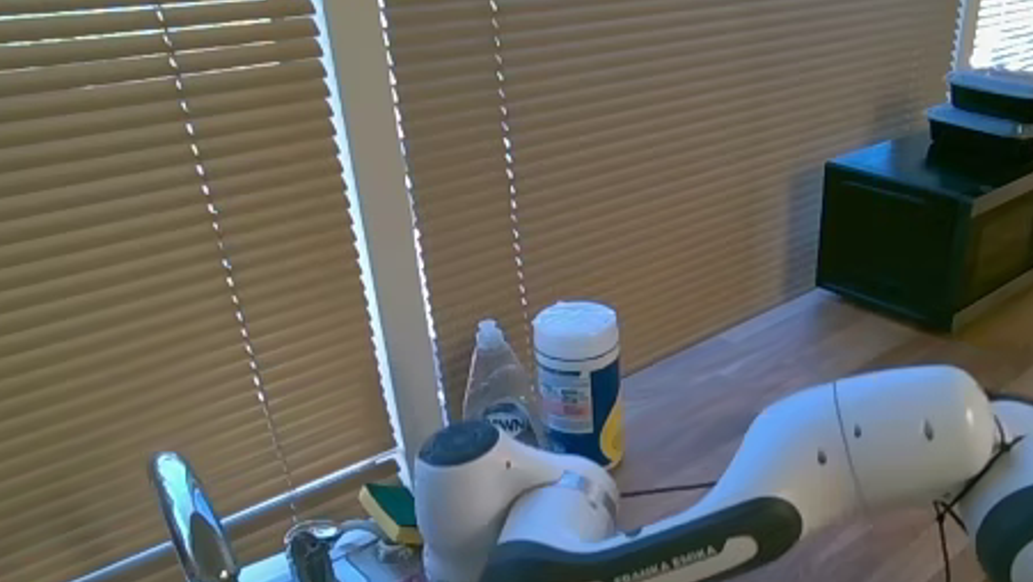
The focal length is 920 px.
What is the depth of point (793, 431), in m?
0.724
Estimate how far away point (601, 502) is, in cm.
80.2
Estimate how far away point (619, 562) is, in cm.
71.0
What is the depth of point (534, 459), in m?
0.803
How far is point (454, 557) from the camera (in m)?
0.813
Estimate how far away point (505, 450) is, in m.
0.789
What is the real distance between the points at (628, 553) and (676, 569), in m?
0.040
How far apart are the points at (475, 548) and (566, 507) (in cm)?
9.7
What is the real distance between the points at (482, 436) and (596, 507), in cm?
11.6
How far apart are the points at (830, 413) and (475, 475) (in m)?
0.295
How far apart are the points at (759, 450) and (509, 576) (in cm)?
21.9
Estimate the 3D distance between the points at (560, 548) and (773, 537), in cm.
16.7
